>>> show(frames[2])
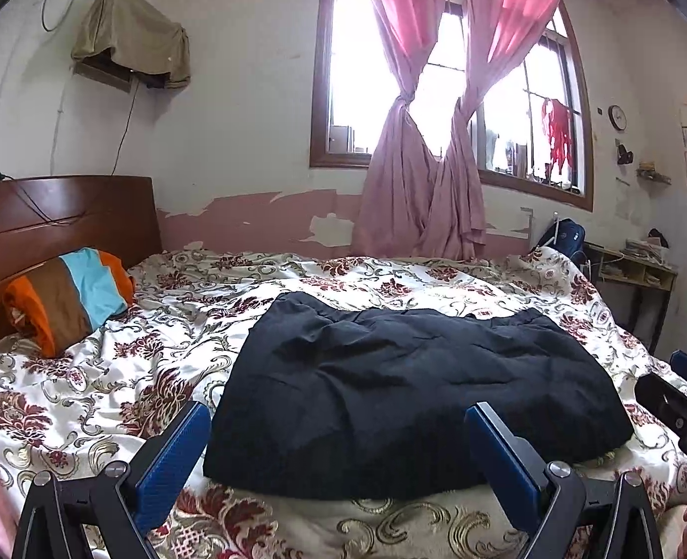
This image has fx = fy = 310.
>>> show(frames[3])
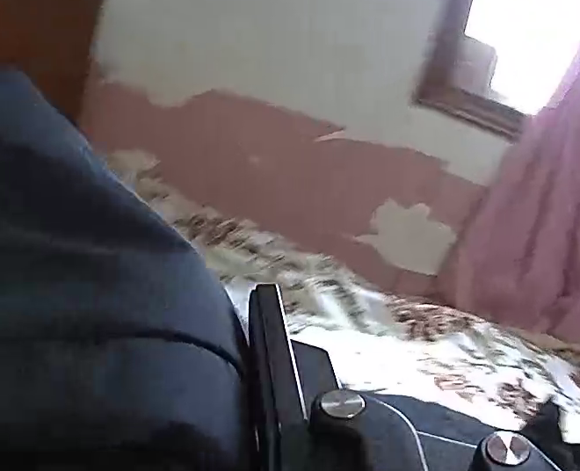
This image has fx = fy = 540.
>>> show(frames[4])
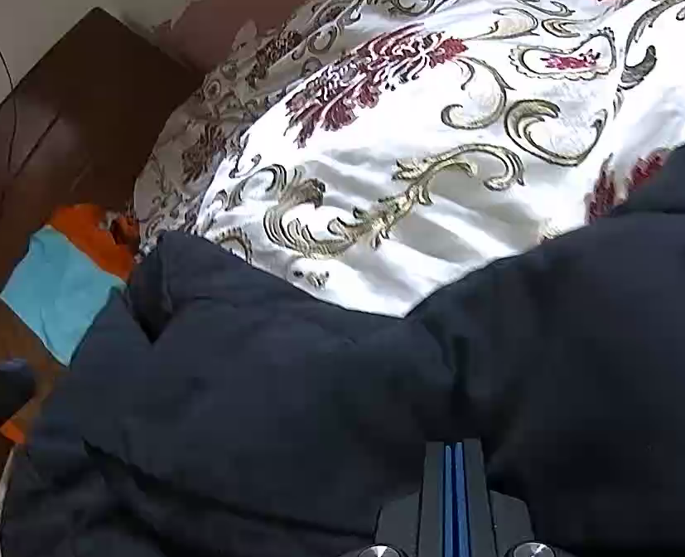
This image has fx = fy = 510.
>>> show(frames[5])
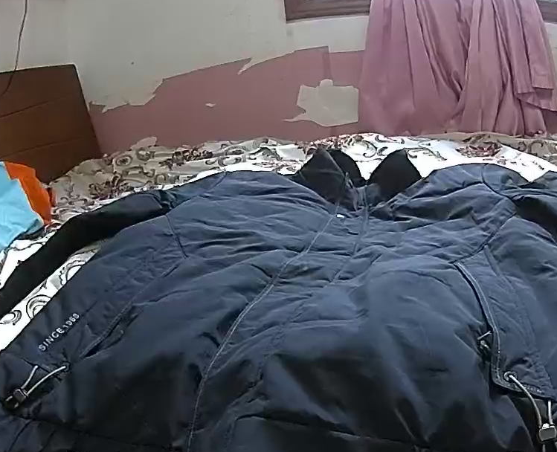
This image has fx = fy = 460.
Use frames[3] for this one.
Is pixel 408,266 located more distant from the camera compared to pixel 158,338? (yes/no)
yes
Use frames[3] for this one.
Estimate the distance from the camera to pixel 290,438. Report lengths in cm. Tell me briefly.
Approximately 7.8 cm.
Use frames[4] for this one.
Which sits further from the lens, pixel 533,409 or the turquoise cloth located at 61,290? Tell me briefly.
the turquoise cloth located at 61,290
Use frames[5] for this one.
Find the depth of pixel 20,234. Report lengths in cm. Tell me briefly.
101.9 cm from the camera.
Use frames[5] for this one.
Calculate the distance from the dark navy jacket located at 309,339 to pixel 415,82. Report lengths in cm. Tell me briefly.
Straight line: 138.3 cm.
